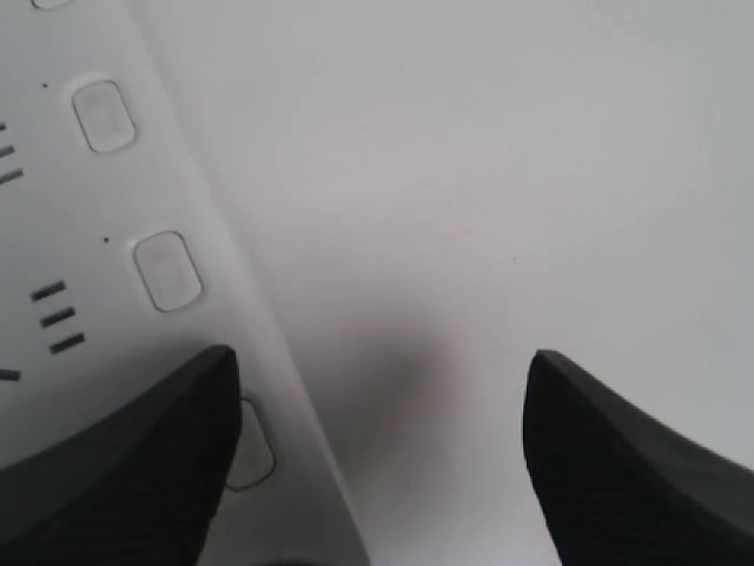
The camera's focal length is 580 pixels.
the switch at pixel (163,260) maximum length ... 0.7 inches
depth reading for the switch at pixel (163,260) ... 5.2 inches
